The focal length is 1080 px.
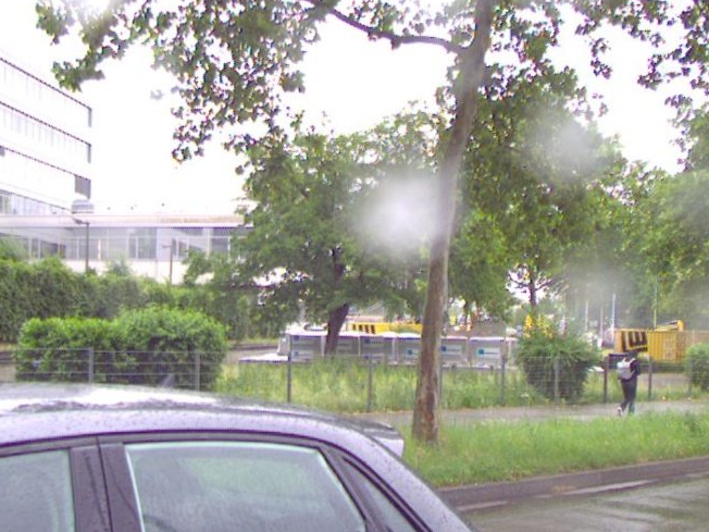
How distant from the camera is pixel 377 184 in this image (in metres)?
34.6

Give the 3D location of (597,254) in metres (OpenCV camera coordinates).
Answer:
(11.61, -0.47, 54.43)

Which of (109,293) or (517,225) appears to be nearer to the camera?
(517,225)

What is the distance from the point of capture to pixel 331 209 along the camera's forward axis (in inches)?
1398

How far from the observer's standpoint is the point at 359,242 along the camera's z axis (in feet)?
107

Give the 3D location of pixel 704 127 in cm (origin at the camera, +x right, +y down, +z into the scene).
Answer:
(769, -292, 2553)

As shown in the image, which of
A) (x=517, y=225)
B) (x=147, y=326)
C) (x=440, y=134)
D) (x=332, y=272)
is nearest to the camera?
(x=440, y=134)

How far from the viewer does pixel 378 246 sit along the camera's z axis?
33.1 meters

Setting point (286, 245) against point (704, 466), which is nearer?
point (704, 466)

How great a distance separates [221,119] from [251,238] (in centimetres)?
2251

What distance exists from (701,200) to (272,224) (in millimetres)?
12456

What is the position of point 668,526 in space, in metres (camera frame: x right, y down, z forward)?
(2.70, 2.19, 9.66)

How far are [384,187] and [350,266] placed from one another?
274 cm

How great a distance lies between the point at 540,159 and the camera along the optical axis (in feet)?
59.2

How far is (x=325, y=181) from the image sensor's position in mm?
34938

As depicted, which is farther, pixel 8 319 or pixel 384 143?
pixel 384 143

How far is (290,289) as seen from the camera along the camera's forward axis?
118ft

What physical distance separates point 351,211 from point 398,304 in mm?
3044

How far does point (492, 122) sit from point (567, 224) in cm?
300

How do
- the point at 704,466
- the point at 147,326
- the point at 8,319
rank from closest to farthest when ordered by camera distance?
1. the point at 704,466
2. the point at 147,326
3. the point at 8,319

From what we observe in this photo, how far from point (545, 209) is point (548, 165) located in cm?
171

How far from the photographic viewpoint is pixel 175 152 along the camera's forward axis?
1453 cm

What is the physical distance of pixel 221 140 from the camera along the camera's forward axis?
14813 millimetres
